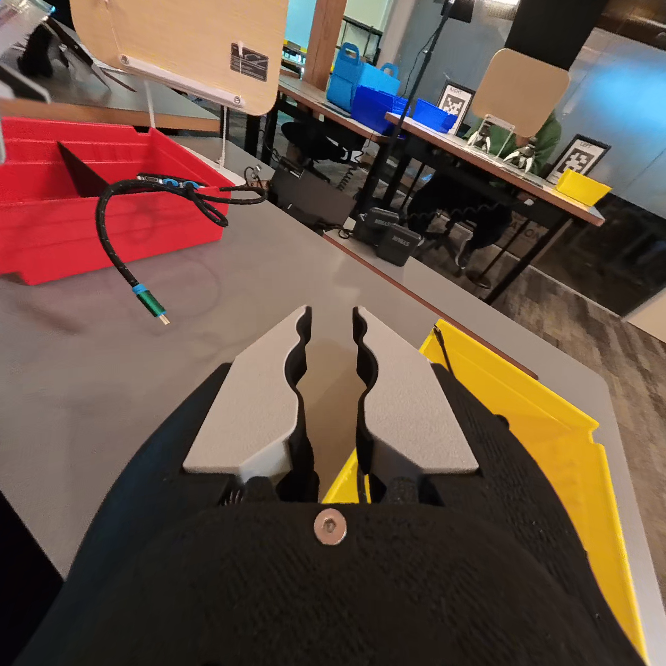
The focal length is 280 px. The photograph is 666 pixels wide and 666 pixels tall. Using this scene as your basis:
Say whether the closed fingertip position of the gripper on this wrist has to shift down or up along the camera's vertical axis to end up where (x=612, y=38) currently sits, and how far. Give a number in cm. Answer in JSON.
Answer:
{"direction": "up", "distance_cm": 248.7}

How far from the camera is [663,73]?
7.589ft

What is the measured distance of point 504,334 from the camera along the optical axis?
1.988 ft

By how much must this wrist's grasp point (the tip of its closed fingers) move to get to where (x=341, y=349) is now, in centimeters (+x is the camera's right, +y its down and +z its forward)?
(1.3, 3.7, 26.4)

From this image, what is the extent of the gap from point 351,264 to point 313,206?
0.251 metres

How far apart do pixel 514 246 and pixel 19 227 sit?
13.740 feet

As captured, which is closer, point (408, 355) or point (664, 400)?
point (408, 355)

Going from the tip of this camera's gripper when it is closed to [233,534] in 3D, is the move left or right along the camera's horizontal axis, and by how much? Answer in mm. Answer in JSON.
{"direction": "left", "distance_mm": 17}

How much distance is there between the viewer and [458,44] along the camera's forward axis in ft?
9.599

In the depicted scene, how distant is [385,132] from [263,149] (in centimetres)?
121.7

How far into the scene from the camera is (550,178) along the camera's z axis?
6.691 ft

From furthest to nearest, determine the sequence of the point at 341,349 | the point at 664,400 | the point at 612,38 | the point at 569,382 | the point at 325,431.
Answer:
the point at 612,38, the point at 664,400, the point at 569,382, the point at 341,349, the point at 325,431

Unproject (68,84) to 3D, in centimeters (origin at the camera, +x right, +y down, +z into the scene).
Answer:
(-60.9, -57.3, 64.4)

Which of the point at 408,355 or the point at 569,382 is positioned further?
the point at 569,382

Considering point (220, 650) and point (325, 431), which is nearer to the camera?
point (220, 650)

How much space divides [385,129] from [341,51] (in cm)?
67.8

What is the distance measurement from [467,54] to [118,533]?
4.363m

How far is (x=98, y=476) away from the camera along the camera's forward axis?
0.228 meters

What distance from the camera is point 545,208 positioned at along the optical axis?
4.560 feet

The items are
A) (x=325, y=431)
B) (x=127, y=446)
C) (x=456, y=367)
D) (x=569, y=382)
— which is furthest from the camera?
(x=569, y=382)

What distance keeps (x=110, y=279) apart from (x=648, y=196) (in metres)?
4.193

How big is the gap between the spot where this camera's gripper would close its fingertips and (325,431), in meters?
0.208

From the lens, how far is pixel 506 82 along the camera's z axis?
1.245m

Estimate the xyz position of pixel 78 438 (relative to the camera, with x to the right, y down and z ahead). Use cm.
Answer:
(-21.9, 9.1, 24.1)

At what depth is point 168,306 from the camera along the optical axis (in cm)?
36.8

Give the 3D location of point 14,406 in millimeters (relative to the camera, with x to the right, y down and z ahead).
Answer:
(-276, 63, 242)

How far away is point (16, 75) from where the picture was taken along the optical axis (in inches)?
6.59
